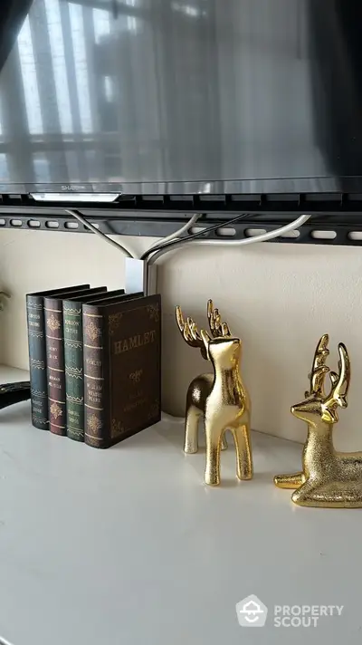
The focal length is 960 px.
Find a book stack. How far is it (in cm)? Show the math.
Location: (95, 362)
Opposite edges: (86, 284), (104, 447)
Apparent span = √((104 − 86)² + (447 − 284)²) = 164 px
Actual span ≈ 19.6 cm
Depth = focal length × actual span / apparent span = 960 × 19.6 / 164 = 114.7 cm
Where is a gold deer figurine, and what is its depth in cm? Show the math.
Location: (218, 397)
Opposite edges: (209, 301), (218, 484)
Apparent span = √((218 − 209)² + (484 − 301)²) = 183 px
Actual span ≈ 19.6 cm
Depth = focal length × actual span / apparent span = 960 × 19.6 / 183 = 102.8 cm
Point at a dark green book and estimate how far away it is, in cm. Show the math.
Location: (77, 359)
Opposite edges: (70, 437), (82, 295)
Apparent span = √((82 − 70)² + (437 − 295)²) = 143 px
Actual span ≈ 16.8 cm
Depth = focal length × actual span / apparent span = 960 × 16.8 / 143 = 112.8 cm
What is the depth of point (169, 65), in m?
1.039
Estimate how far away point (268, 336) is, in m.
1.157
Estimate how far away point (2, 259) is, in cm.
146.6
